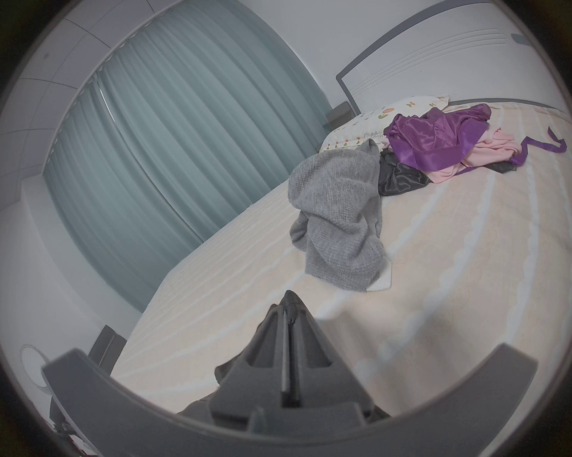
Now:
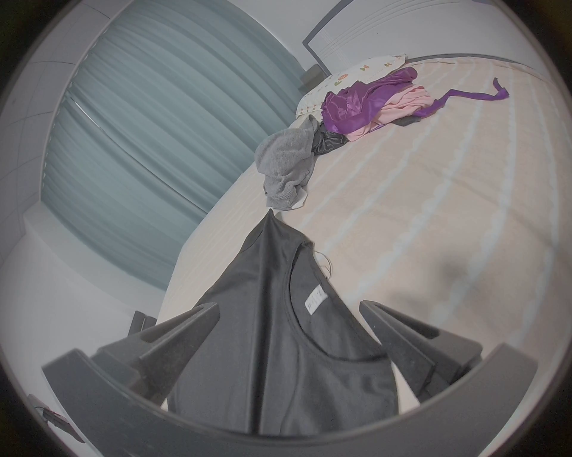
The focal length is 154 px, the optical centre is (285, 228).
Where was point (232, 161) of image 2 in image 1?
[243, 189]
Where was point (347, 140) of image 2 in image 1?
[428, 180]
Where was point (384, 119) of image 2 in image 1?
[475, 161]
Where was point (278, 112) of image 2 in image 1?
[301, 147]
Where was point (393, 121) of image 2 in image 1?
[488, 165]
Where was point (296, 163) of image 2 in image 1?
[365, 203]
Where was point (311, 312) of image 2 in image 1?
out of view
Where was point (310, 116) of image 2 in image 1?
[370, 141]
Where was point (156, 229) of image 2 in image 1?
[145, 245]
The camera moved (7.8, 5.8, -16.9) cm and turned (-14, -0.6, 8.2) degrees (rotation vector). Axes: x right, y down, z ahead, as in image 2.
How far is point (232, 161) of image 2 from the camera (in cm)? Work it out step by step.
Match in image 1: (243, 189)
Lens distortion: too large to triangulate
Depth ≈ 133.1 cm
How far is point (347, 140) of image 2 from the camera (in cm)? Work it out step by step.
Match in image 1: (428, 180)
Lens distortion: too large to triangulate
Depth ≈ 33.5 cm
